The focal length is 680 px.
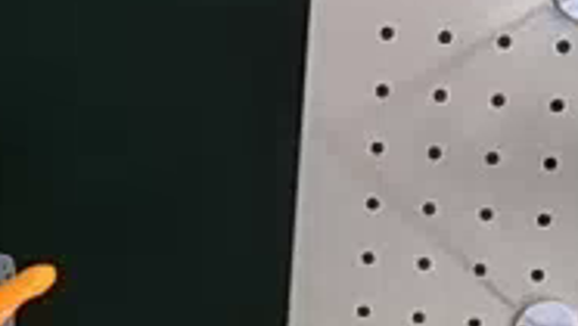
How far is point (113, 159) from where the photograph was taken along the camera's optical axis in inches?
15.26

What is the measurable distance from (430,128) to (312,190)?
0.068 m

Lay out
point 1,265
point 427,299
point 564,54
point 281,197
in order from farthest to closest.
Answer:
point 281,197
point 427,299
point 564,54
point 1,265

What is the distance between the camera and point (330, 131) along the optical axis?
0.344 metres

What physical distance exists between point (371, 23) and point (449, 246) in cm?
12.0

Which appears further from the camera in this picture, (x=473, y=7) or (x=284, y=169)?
(x=284, y=169)

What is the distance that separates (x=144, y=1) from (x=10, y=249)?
0.535 feet

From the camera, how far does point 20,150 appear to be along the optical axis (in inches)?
15.57

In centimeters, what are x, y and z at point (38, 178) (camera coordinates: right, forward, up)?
(-14.1, 39.6, -0.8)

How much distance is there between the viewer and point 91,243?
1.299 ft

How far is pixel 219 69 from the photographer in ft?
1.219

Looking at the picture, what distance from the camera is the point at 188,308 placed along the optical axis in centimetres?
39.2

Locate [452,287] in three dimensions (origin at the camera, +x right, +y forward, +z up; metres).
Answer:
(0.085, 0.345, -0.064)

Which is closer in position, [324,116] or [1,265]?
[1,265]

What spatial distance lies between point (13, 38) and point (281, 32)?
15.2 centimetres

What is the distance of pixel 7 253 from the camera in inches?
15.86

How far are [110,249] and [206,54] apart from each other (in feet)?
0.410

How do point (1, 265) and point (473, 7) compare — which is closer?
point (1, 265)

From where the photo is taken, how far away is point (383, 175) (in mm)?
342

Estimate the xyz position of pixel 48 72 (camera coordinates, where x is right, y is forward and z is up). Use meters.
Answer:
(-0.134, 0.388, 0.051)

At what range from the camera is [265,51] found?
36.6cm

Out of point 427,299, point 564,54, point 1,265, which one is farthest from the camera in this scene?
point 427,299

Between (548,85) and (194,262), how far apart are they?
214 mm
